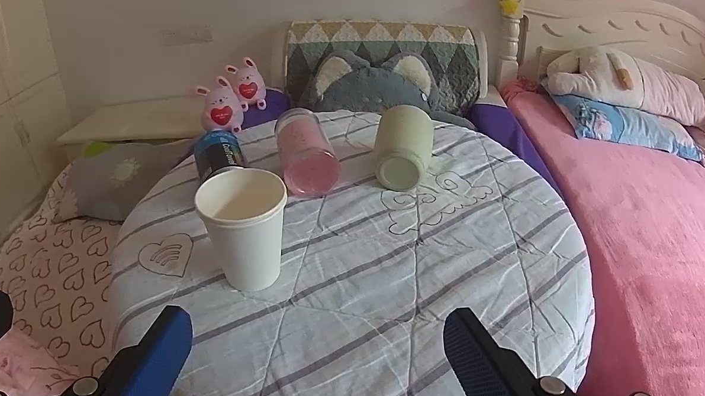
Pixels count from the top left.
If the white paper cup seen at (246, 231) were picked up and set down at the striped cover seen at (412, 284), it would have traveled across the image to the right.
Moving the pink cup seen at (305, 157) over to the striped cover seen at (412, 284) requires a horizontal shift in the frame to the right.
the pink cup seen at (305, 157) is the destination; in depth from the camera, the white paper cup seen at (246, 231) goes farther
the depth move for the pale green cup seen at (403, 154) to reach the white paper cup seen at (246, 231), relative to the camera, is closer
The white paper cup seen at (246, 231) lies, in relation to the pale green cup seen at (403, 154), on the left side of it in the image.
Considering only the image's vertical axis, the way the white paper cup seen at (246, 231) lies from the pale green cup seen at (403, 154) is down.
